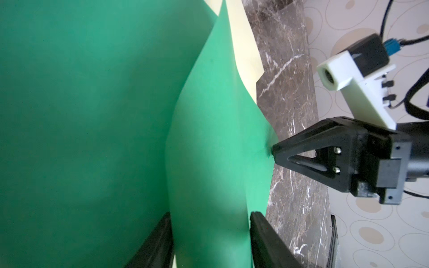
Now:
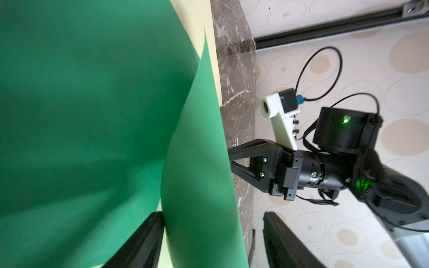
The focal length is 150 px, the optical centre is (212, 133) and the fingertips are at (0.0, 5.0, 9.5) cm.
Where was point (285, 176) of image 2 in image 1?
[378, 172]
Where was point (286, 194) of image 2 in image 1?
[384, 196]
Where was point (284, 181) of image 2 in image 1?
[376, 179]
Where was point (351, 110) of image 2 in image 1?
out of view
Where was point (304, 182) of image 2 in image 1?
[418, 172]
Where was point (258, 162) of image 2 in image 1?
[329, 153]
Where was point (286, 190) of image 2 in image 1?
[382, 190]
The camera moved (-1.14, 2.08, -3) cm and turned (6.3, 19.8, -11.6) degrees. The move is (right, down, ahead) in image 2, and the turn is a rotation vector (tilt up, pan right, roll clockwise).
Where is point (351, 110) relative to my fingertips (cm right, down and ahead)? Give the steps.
Match in image 1: out of view, so can't triangulate
Depth by eye ≈ 20.8 cm
Right of the camera ≈ 19.3 cm
Down from the camera ≈ -3.0 cm
Offset = (right, down, depth) − fingertips = (19.3, -3.0, 20.8) − (0.0, 5.0, 9.5) = (19.3, -8.0, 11.3) cm
Between the fingers? no
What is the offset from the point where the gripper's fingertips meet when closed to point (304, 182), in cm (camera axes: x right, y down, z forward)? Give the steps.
Match in image 1: (418, 172)
Lens distortion: small, but non-square pixels can throw off triangulation
Depth by eye ≈ 21.3 cm
Right of the camera ≈ 13.0 cm
Down from the camera ≈ 6.5 cm
Offset = (right, down, depth) − fingertips = (13.0, 6.5, 21.3) − (0.0, 5.0, 9.5) = (13.0, 1.5, 11.8) cm
Between the fingers? no
